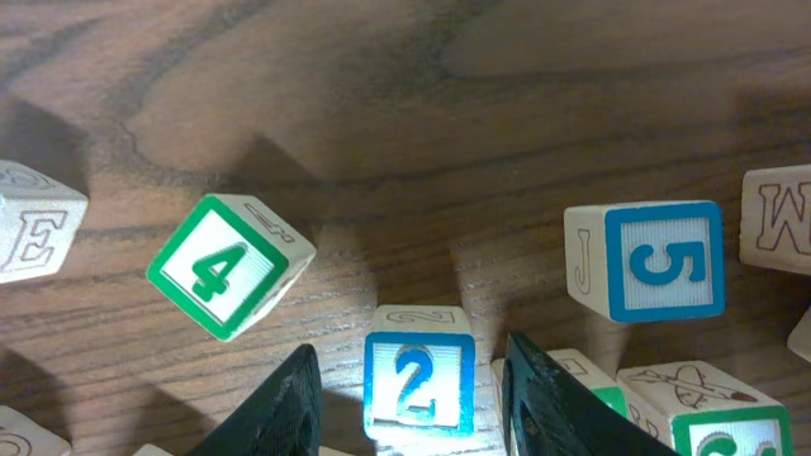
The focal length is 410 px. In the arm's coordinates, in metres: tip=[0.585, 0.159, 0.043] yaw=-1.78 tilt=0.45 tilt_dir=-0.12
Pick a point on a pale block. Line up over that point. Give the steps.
Pale block: pixel (43, 208)
Going straight down, the gripper lands at: (402, 359)
Gap right in the image ≈ -0.112 m
Gap up in the image ≈ 0.040 m
Image right, in the arm's axes = (cos(yaw), sin(yaw)) = (cos(-1.78), sin(-1.78)) = (-0.208, -0.978)
Image up, in the arm's axes = (-sin(yaw), cos(yaw)) = (0.978, -0.208)
Move = gap right × image right + gap up × image up = -0.112 × (-0.208, -0.978) + 0.040 × (0.978, -0.208) = (0.062, 0.101) m
Target = tip + move = (0.585, 0.159) + (0.062, 0.101) = (0.647, 0.260) m
Distance to move = √(0.062² + 0.101²) = 0.119 m
Lined up already (within 0.02 m)? 0.119 ≥ 0.02, so no
